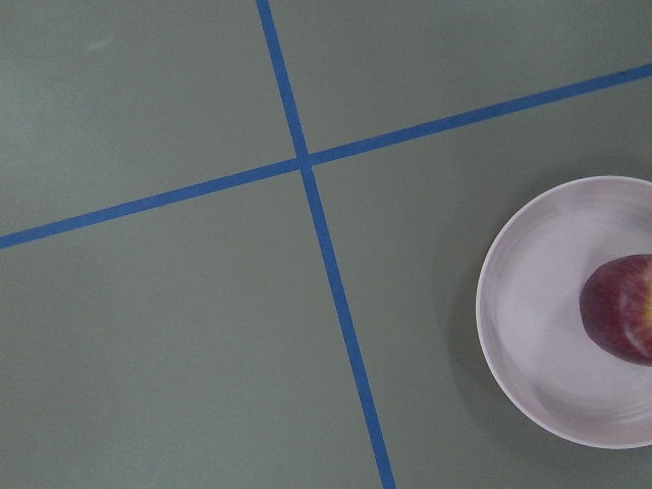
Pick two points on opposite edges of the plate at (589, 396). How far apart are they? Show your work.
Physical span ≈ 18.6 cm
Edges: (563, 184), (563, 437)
Span in pixels = 437 − 184 = 253 px
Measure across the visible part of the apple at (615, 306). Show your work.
Physical span ≈ 6.7 cm
Edges: (615, 259), (615, 356)
Span in pixels = 356 − 259 = 97 px
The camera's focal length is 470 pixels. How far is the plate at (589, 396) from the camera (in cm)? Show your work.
Depth = focal length × physical span / span in pixels = 470 × 18.6 / 253 = 34.6 cm
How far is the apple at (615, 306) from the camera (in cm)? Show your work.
Depth = focal length × physical span / span in pixels = 470 × 6.7 / 97 = 32.5 cm
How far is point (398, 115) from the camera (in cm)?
38.7
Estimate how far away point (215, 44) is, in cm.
39.6
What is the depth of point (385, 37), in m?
0.391
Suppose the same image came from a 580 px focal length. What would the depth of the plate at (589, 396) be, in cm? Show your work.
Depth = focal length × physical span / span in pixels = 580 × 18.6 / 253 = 42.6 cm
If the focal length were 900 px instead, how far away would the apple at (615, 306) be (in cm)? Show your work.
Depth = focal length × physical span / span in pixels = 900 × 6.7 / 97 = 62.2 cm
